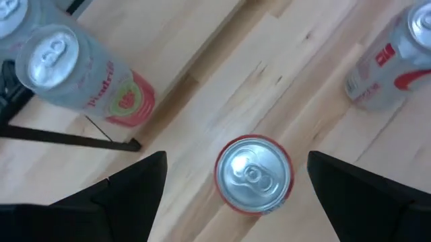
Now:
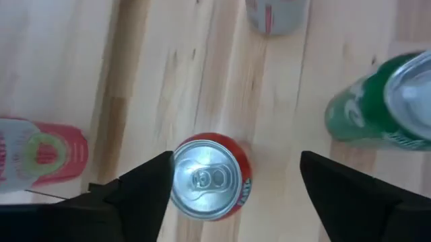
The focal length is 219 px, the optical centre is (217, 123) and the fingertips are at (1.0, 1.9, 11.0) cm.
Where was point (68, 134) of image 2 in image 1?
[146, 91]
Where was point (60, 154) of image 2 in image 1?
[135, 105]
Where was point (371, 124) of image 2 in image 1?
out of view
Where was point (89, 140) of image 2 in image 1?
[156, 102]
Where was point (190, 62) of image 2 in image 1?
[271, 85]
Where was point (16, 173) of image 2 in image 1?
[103, 105]
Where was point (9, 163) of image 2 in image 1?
[104, 95]
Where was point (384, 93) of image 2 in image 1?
out of view
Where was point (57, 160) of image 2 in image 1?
[130, 108]
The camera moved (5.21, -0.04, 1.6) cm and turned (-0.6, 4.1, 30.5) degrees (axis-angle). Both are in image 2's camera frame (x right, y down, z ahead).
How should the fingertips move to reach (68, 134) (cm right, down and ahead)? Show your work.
Match in image 1: (146, 91)
Lens distortion: small
Corrected for the turn = (146, 91) rotated by (0.6, -4.1, -30.5) degrees = (122, 134)
Shift in x = 122 - 68 = 54 px
Pixels from centre = 122 - 217 = -95 px
Depth = (focal length * move right - pixels from centre * move ahead) / shift = (219 * 5.21 - (-95) * 1.6) / 54 = (1140.99 - (-152)) / 54 = 1292.99 / 54 = 23.9 cm
Right of the camera ≈ -16.5 cm
Down from the camera ≈ 1.3 cm
Offset = (right, down, depth) - fingertips = (-16.5, 1.3, 23.9) - (1.0, 1.9, 11.0) = (-17.5, -0.6, 12.9) cm
If I closed now, would that point be between the fingertips? no
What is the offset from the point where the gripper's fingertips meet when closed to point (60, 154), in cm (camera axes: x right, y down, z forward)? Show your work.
Match in image 1: (135, 105)
Lens distortion: small
Corrected for the turn = (135, 105) rotated by (0.6, -4.1, -30.5) degrees = (119, 152)
Shift in x = 119 - 60 = 59 px
Pixels from centre = 119 - 217 = -98 px
Depth = (focal length * move right - pixels from centre * move ahead) / shift = (219 * 5.21 - (-98) * 1.6) / 59 = (1140.99 - (-156.8)) / 59 = 1297.79 / 59 = 22.0 cm
Right of the camera ≈ -16.0 cm
Down from the camera ≈ 3.2 cm
Offset = (right, down, depth) - fingertips = (-16.0, 3.2, 22.0) - (1.0, 1.9, 11.0) = (-17.0, 1.3, 11.0) cm
If I closed now, would that point be between the fingertips? no
